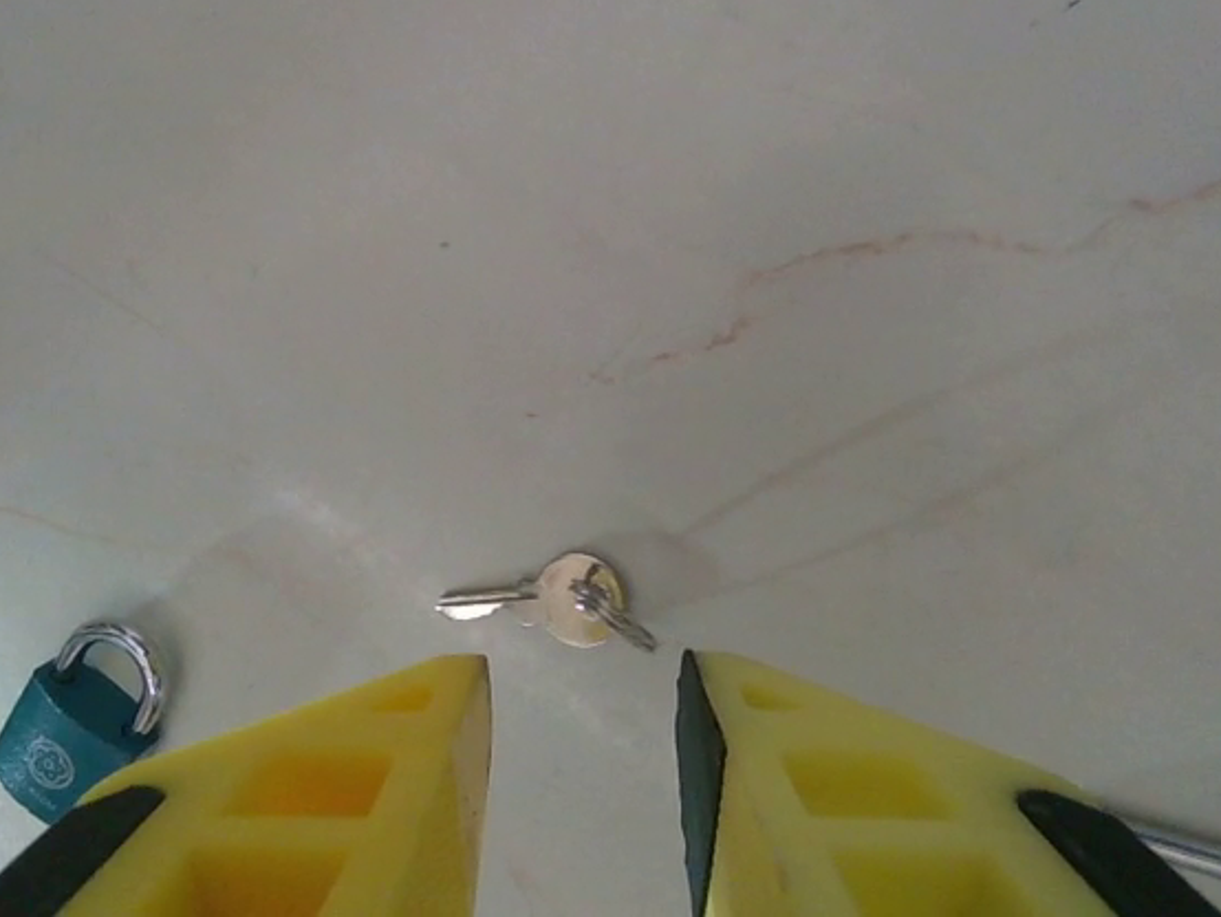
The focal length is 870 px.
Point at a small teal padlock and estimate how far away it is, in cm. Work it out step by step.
Pixel: (73, 730)
Edge pixels: (7, 789), (152, 651)
Size in pixels = √((152 - 7)² + (789 - 651)²) = 200 px
Physical size ≈ 3.6 cm
Distance from the camera = focal length × physical size / size in pixels = 870 × 3.6 / 200 = 15.7 cm
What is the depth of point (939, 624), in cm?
12.0
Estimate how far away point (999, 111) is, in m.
0.107
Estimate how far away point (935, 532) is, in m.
0.118
